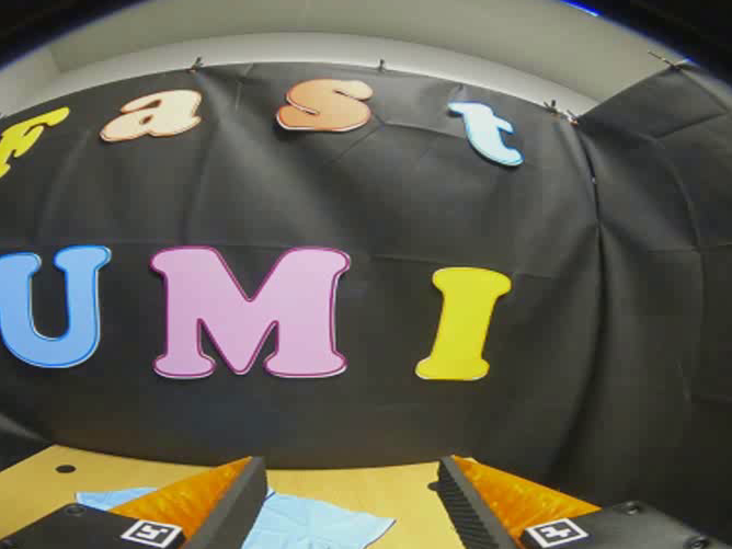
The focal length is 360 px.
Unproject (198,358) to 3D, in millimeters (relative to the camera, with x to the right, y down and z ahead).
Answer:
(-354, 189, 686)

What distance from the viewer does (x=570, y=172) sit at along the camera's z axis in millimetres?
962

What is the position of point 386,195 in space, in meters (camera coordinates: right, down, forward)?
(0.048, -0.206, 0.805)

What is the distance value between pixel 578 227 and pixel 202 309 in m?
1.008

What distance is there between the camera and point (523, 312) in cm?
87.0

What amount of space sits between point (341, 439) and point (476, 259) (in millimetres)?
581

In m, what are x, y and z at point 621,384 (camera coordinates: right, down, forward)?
(0.748, 0.300, 0.805)

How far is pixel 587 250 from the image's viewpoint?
3.029ft

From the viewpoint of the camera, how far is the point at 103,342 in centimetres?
64.4

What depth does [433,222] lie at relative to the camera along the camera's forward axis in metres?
0.829

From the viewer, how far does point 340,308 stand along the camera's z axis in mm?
765

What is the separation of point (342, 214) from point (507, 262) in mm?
428

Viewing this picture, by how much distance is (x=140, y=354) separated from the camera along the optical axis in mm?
671

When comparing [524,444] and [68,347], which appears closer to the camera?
[68,347]

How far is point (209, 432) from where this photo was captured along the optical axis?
2.234 feet

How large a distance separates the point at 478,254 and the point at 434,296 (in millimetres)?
167

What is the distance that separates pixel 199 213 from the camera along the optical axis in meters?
0.719

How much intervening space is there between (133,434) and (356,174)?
0.857m

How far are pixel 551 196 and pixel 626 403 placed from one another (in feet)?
2.300
